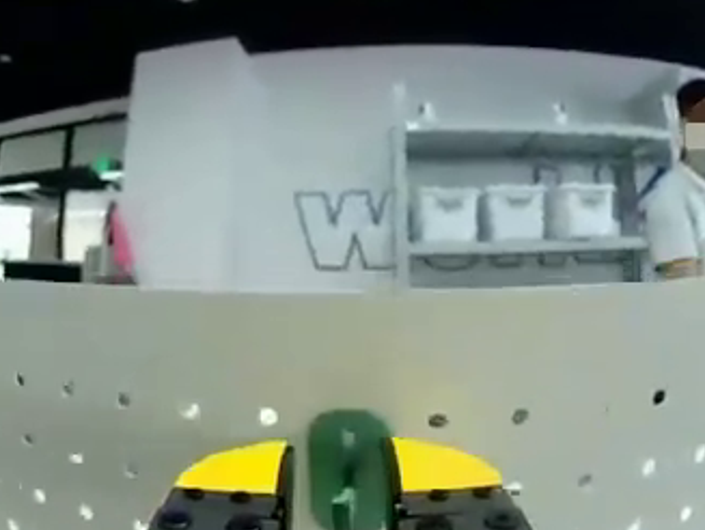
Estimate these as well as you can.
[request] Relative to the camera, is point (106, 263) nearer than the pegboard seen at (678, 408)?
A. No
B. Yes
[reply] A.
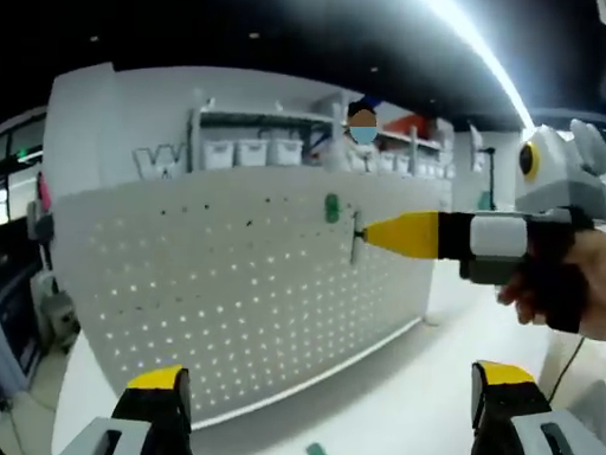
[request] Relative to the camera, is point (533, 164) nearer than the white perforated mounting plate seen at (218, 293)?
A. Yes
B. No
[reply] A.
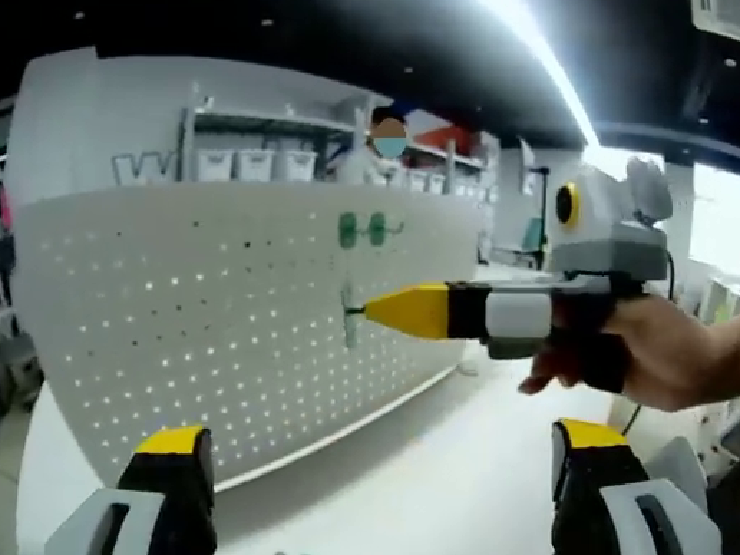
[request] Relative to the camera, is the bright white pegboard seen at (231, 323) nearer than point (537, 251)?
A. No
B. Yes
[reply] B.
